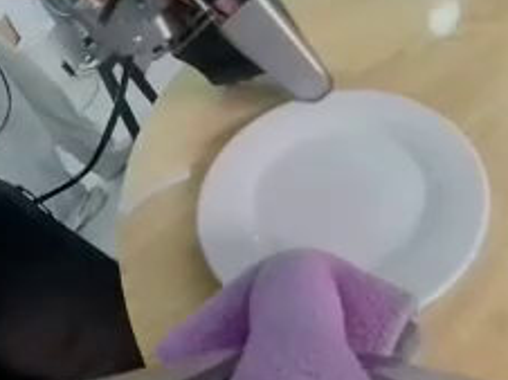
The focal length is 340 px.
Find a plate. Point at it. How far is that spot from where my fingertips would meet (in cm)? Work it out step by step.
Where the fingertips would meet: pixel (271, 343), depth ≈ 10.7 cm
Plate: pixel (340, 187), depth ≈ 18.7 cm
Forward = object depth - fingertip depth = 18.7 - 10.7 = 8.0 cm
Right of the fingertips ≈ 3.4 cm
Down from the fingertips ≈ -5.1 cm
Total distance = sqrt(forward^2 + right^2 + down^2) = sqrt(8.0^2 + 3.4^2 + (-5.1)^2) = 10.1 cm
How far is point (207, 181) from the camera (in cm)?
19.7
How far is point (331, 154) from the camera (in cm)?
20.1
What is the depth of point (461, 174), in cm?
16.7
